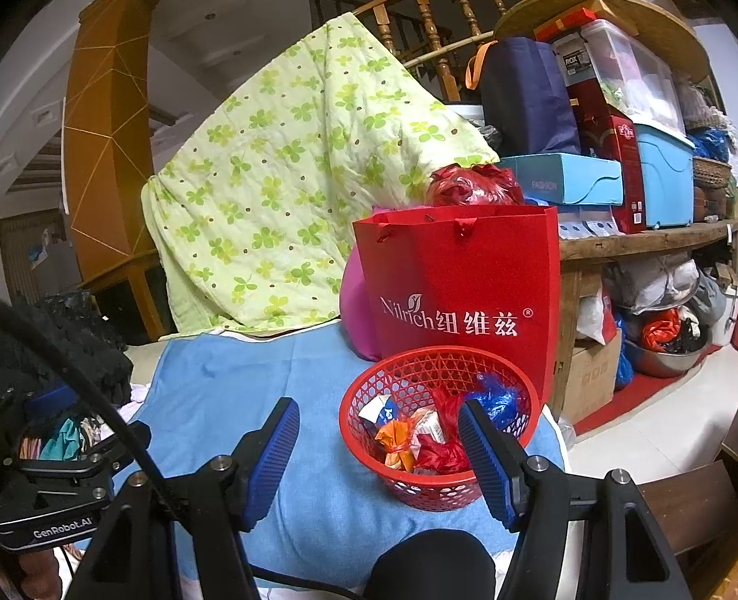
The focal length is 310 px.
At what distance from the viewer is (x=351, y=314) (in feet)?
2.428

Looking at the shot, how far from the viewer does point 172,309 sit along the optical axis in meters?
1.248

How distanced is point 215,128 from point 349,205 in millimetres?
795

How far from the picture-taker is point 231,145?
1132 millimetres

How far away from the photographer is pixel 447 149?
714mm

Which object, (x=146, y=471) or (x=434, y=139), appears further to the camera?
(x=434, y=139)

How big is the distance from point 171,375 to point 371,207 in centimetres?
85.9

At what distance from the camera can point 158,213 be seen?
110.8 centimetres

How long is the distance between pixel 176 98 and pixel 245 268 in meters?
3.263

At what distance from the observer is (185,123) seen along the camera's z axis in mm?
3137

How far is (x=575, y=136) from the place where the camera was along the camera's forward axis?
1.881 feet

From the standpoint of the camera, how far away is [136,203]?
106.1cm

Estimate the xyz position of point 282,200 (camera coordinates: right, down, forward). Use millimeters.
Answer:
(-363, -419, 1202)

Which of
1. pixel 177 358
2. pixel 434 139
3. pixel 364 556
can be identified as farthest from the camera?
pixel 177 358

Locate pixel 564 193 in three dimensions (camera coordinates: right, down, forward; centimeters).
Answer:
(39.8, -22.6, 50.6)

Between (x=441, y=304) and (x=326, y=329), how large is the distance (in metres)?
0.621

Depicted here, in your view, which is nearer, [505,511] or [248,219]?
[505,511]

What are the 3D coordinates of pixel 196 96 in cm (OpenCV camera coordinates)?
(-215.3, -258.7, 272.6)

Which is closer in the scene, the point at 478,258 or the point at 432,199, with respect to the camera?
the point at 478,258

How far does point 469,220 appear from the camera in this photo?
0.359 metres

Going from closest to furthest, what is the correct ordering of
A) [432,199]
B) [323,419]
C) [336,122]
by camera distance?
[323,419]
[432,199]
[336,122]

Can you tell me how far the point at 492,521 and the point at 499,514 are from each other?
1.110ft

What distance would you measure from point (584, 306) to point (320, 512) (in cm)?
78.4
